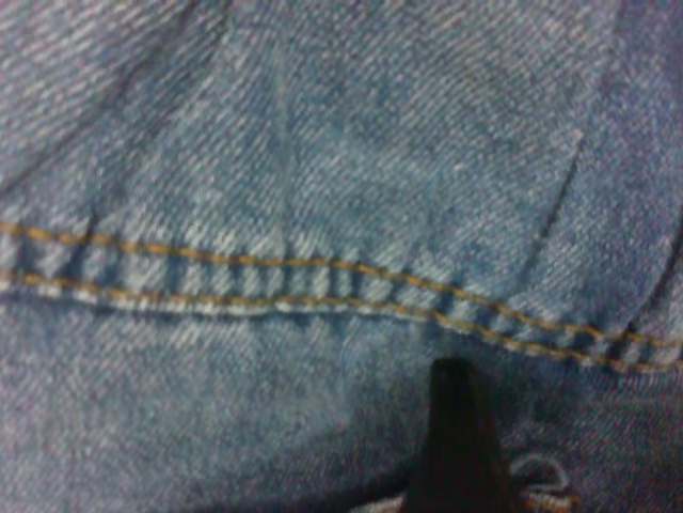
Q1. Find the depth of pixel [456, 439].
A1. 9.7 centimetres

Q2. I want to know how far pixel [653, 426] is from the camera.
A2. 12.3 centimetres

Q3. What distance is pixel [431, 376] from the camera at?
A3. 12.2 centimetres

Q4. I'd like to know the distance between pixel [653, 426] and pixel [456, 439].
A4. 4.8 centimetres

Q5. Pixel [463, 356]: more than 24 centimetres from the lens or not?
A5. no

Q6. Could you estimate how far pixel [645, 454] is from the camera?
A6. 12.4 centimetres

